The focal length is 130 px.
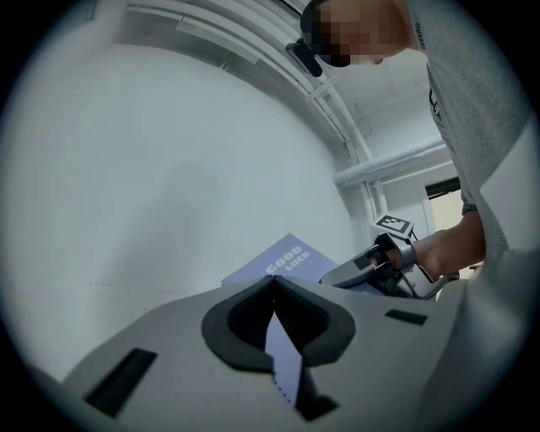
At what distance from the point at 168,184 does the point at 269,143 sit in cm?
71.8

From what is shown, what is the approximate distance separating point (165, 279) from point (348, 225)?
185.4cm

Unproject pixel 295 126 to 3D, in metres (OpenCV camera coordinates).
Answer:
(0.270, -0.961, 1.238)

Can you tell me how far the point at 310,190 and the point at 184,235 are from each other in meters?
0.984

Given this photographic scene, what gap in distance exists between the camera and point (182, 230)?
1.299 feet

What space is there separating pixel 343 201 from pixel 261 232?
59.18 inches

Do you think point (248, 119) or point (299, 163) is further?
point (299, 163)

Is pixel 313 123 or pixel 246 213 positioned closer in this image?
pixel 246 213

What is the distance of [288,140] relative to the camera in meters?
1.051

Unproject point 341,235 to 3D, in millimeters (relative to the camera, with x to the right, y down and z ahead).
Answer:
(774, 253, 1296)

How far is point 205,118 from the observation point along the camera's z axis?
564mm

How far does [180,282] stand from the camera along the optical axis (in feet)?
1.120

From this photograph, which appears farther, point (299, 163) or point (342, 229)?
point (342, 229)

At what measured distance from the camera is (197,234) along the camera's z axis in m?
0.428

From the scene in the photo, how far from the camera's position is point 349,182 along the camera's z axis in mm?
1566

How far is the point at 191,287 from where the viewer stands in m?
0.359

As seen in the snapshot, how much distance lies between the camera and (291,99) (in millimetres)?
1450

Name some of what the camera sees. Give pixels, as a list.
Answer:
- notebook (286, 354)
